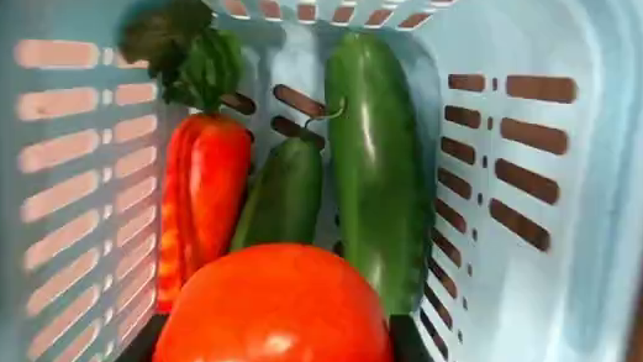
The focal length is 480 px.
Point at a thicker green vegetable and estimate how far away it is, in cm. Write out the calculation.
Location: (385, 204)
Edge pixels: (336, 178), (421, 167)
Apparent span = √((421 − 336)² + (178 − 167)²) = 86 px
Actual span ≈ 4.3 cm
Depth = focal length × actual span ÷ apparent span = 480 × 4.3 ÷ 86 = 24.0 cm
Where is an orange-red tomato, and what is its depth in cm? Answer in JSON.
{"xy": [273, 356], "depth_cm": 11.4}
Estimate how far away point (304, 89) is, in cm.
26.9
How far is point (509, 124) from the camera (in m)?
0.189
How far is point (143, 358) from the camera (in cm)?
11.7
